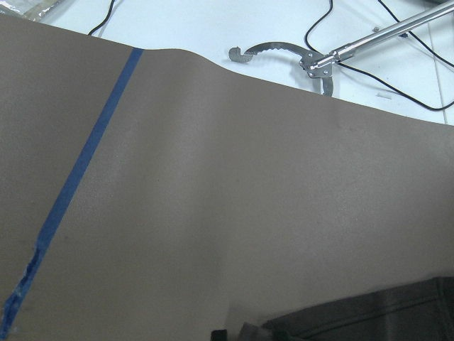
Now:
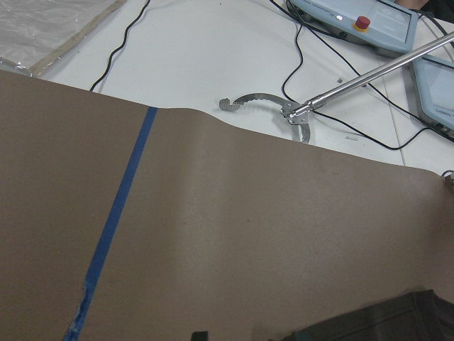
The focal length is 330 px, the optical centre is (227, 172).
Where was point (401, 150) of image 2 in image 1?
[444, 112]
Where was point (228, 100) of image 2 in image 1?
[238, 49]
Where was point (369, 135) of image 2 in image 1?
[406, 93]
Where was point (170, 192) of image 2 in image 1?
[147, 144]
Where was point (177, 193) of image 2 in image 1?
[156, 146]
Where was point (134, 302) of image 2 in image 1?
[90, 267]
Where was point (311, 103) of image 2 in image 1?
[336, 53]
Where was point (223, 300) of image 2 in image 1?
[196, 271]
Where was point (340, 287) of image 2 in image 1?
[345, 265]
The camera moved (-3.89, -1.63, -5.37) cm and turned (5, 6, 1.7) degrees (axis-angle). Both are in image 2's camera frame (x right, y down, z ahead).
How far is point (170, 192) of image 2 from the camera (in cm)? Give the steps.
Match in image 1: (147, 144)
Lens distortion: small
With the camera's turn undone = (147, 144) rotated by (-5, -6, -1.7) degrees = (109, 175)
Parallax in x = 109 - 170 = -61 px
Pixels from centre = 109 - 227 = -118 px
Depth = (focal length * move right - pixels from centre * move ahead) / parallax = (330 * (-3.89) - (-118) * (-5.37)) / (-61) = (-1283.7 - 633.66) / (-61) = -1917.36 / (-61) = 31.4 cm
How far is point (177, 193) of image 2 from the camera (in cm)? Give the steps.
Match in image 1: (156, 146)
Lens distortion: small
With the camera's turn undone = (156, 146) rotated by (-5, -6, -1.7) degrees = (119, 177)
Parallax in x = 119 - 177 = -58 px
Pixels from centre = 119 - 227 = -108 px
Depth = (focal length * move right - pixels from centre * move ahead) / parallax = (330 * (-3.89) - (-108) * (-5.37)) / (-58) = (-1283.7 - 579.96) / (-58) = -1863.66 / (-58) = 32.1 cm
